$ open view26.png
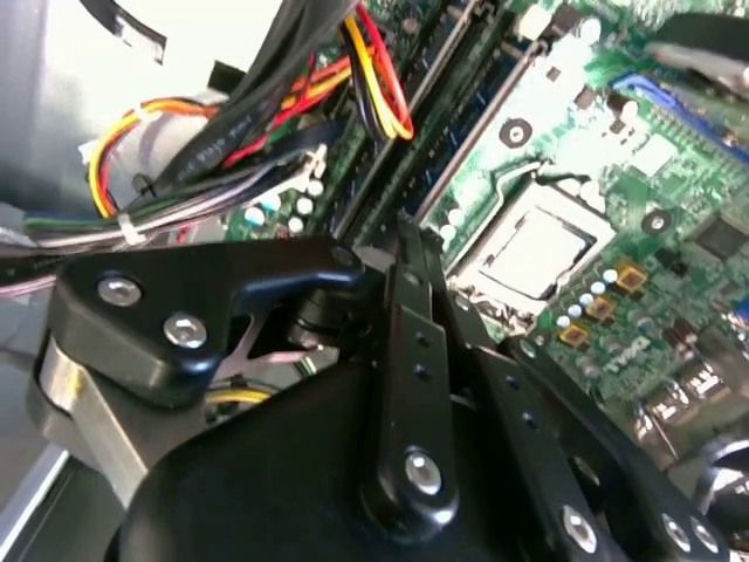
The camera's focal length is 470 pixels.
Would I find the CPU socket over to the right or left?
right

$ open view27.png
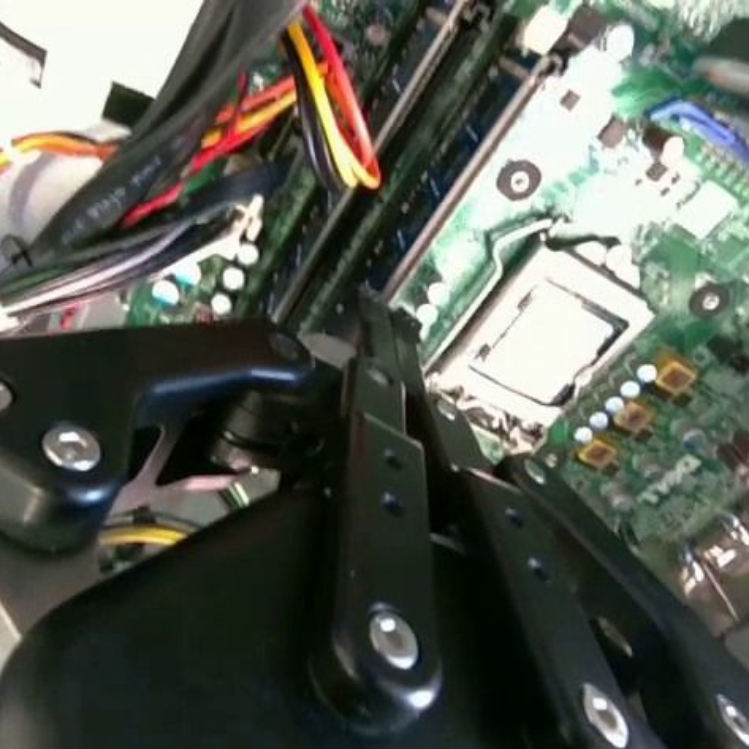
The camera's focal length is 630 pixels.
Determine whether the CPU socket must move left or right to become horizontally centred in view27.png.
left

